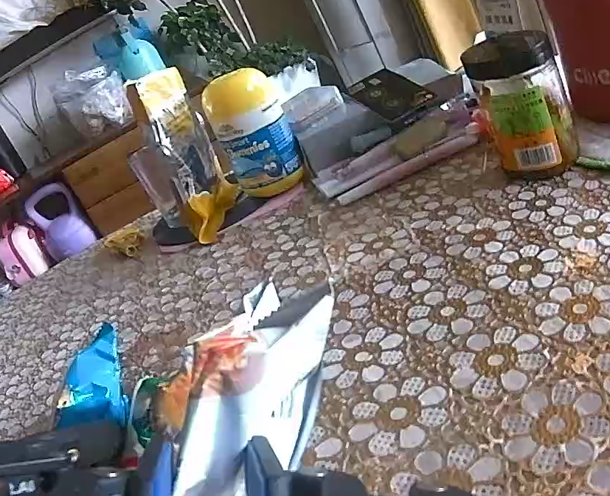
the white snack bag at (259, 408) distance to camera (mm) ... 129
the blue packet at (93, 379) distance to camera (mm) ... 253
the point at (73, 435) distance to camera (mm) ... 199
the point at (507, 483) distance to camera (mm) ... 171
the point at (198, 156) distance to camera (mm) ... 470
